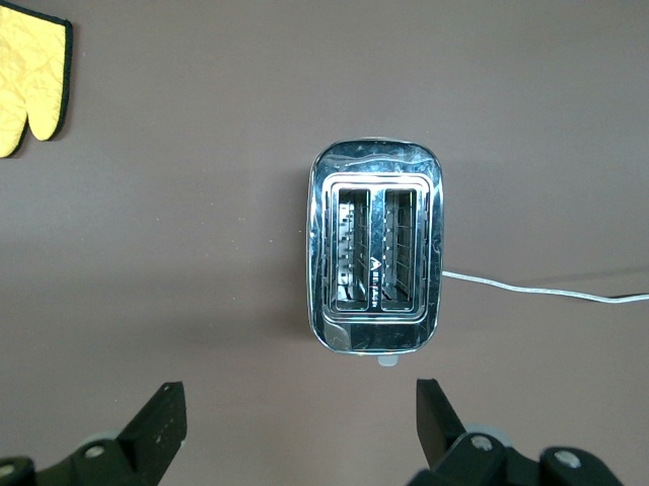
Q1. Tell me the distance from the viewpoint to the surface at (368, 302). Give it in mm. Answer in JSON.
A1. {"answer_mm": 457}

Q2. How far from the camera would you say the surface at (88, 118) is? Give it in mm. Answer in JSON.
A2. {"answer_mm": 604}

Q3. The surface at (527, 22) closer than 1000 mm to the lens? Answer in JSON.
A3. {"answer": true}

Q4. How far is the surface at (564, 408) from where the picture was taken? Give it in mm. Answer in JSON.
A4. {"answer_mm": 648}

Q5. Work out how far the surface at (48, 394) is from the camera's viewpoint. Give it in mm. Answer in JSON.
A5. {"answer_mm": 636}

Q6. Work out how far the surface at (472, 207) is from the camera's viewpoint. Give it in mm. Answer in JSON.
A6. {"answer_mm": 620}

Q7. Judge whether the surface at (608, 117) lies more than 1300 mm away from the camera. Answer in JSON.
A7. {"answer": false}

